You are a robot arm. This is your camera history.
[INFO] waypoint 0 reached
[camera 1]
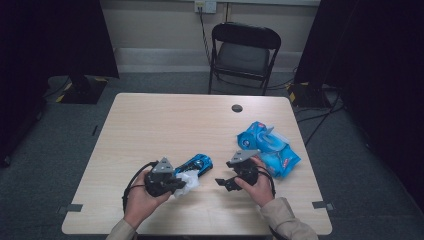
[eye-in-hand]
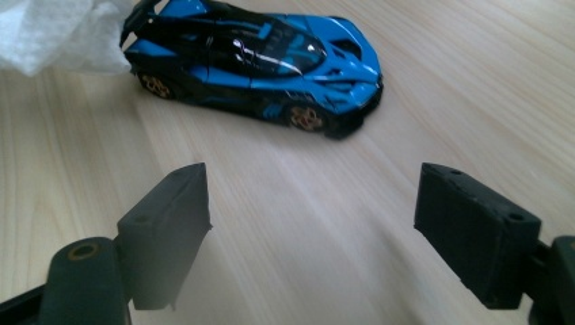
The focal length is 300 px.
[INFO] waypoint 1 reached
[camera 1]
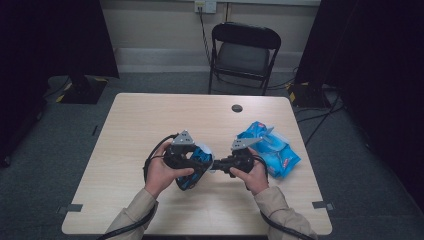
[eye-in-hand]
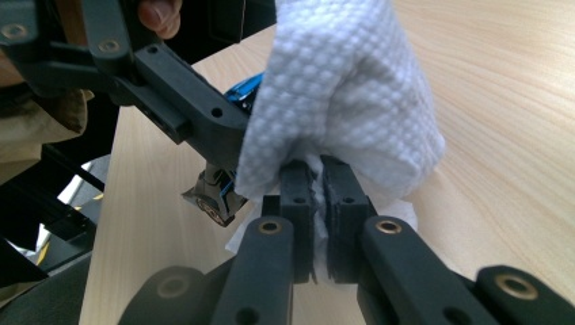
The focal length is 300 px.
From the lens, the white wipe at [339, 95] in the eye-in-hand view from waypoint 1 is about 9.2 cm away.
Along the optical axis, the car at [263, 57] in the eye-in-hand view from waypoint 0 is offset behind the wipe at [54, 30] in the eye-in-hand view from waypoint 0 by 3.7 cm.
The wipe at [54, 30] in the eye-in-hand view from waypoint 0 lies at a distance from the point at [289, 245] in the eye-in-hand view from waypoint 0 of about 12.5 cm.
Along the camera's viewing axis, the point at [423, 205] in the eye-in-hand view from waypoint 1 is 18.1 cm out.
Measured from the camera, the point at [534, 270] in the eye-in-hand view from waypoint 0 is 6.1 cm away.
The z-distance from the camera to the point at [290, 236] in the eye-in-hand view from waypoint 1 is 6.6 cm.
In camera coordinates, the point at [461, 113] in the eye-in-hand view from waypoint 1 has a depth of 22.2 cm.
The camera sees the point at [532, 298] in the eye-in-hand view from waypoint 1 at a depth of 5.0 cm.
